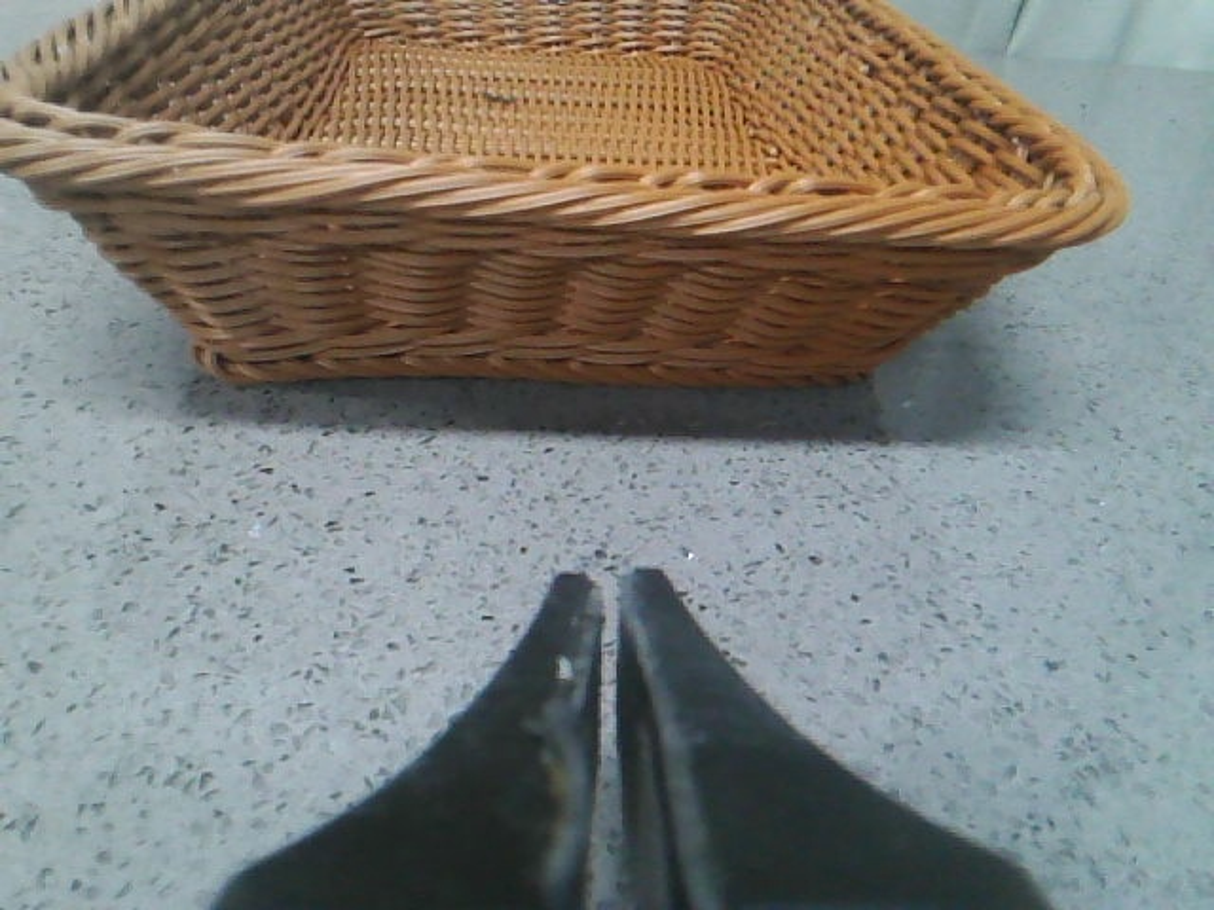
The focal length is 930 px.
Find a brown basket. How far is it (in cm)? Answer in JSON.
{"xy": [552, 266], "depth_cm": 19.0}
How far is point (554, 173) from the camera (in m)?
0.175
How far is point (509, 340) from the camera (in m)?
0.216
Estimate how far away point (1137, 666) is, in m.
0.179
